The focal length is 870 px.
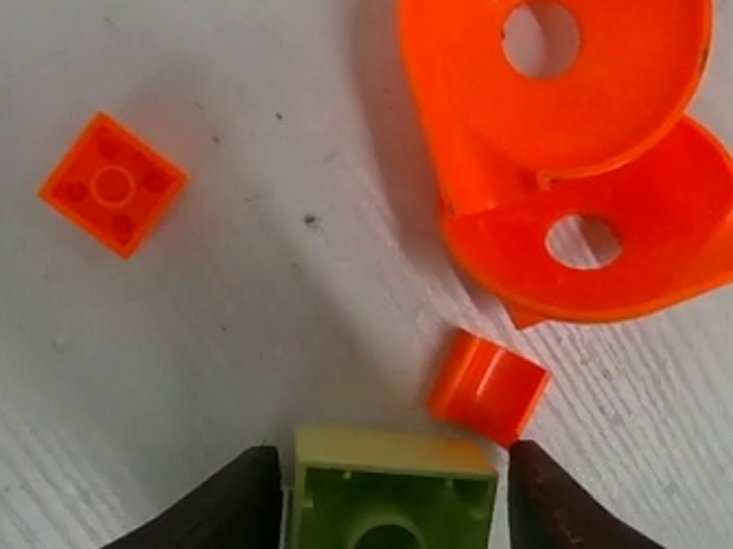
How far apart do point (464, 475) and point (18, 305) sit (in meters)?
0.08

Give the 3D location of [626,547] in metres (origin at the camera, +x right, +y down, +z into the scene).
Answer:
(0.028, 0.030, 0.090)

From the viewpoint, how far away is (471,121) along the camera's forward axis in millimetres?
134

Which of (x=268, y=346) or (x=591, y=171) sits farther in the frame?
(x=268, y=346)

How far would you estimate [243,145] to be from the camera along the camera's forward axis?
146mm

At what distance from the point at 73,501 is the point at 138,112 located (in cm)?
6.6

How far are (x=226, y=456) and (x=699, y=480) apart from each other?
90 millimetres

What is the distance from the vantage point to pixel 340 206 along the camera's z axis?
0.15 meters

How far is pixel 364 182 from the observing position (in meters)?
0.15

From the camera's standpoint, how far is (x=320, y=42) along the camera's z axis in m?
0.15

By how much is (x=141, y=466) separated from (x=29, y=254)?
0.04 metres

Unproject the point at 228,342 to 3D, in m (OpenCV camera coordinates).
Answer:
(-0.023, 0.012, 0.149)

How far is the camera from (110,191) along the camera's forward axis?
0.13 metres

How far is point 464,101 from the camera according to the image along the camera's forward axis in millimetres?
133

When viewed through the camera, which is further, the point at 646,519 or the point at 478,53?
the point at 646,519

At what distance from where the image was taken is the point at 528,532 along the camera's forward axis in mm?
114

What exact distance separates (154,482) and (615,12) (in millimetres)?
108

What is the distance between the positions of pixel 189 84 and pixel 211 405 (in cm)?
5.3

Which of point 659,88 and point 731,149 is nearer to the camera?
point 659,88

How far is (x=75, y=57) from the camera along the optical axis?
5.59 inches

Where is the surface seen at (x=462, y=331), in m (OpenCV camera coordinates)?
(0.017, 0.010, 0.153)
